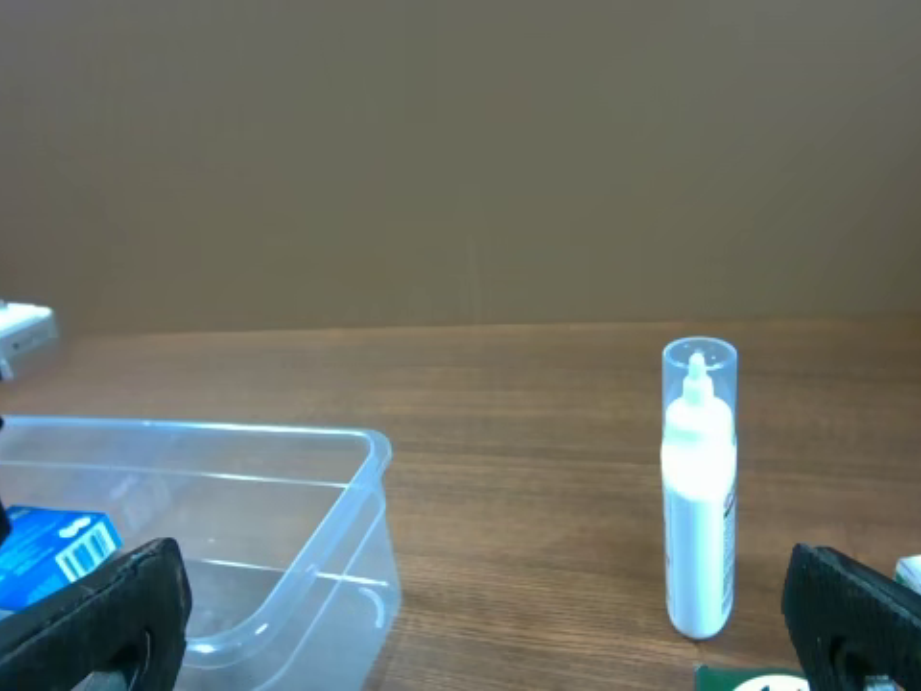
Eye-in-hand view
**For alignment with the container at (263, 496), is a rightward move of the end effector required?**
no

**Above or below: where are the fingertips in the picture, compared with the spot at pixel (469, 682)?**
above

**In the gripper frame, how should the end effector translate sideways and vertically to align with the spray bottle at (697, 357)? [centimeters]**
right: 7.7 cm, down: 3.8 cm

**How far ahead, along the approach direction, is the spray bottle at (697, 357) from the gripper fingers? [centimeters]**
15.3 cm

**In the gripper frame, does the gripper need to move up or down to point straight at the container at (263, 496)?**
down

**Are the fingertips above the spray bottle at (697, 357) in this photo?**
no

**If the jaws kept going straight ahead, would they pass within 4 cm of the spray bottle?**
no

